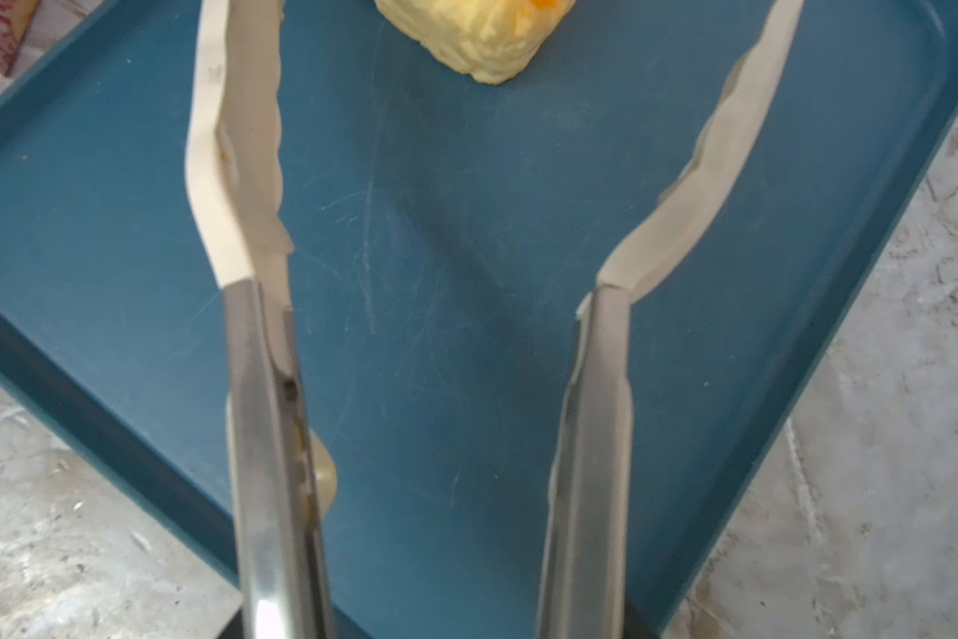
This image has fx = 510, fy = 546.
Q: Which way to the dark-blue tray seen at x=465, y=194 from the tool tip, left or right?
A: right
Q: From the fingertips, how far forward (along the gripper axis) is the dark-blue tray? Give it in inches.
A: 4.8
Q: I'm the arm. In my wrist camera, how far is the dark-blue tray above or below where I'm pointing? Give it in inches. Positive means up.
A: 1.5
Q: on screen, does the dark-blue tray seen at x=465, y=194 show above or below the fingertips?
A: above
